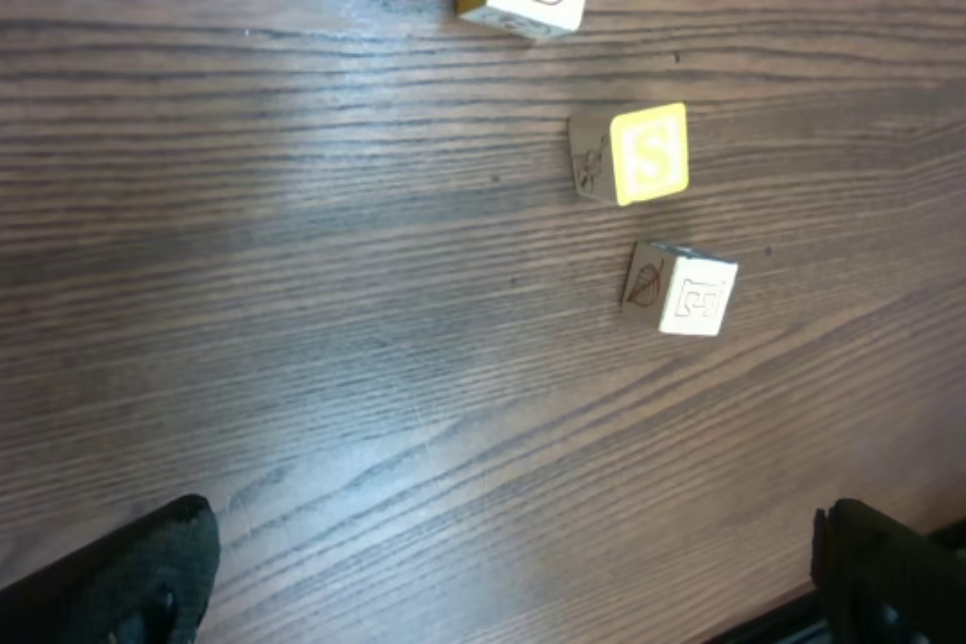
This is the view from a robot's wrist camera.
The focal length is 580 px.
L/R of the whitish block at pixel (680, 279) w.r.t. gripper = Right
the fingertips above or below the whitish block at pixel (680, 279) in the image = Below
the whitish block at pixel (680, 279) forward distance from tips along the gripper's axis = 5.3 in
